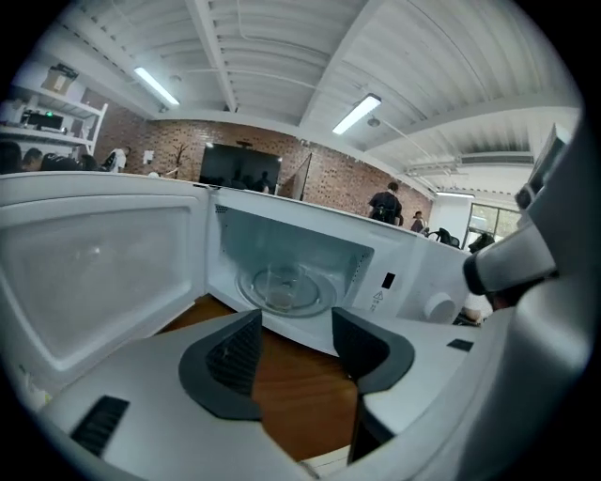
How far back from the lens is the spot at pixel column 319, row 108 (m)? Roughly is fine. Format: JSON
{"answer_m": 2.1}
What is the direct line distance between the spot at pixel column 289, row 120 and the spot at pixel column 382, row 257 (m)? Roughly is fine. Format: JSON
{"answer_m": 3.6}
how far away is the spot at pixel column 253, row 168 from the camera in this shot
Report lengths in m. Roughly is fine. Format: JSON
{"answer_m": 2.0}
farther from camera: the spot at pixel column 238, row 178 than the spot at pixel column 382, row 257? Format: JSON
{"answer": true}
The spot at pixel column 335, row 151: more than 2 metres from the lens or not? Format: JSON
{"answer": true}
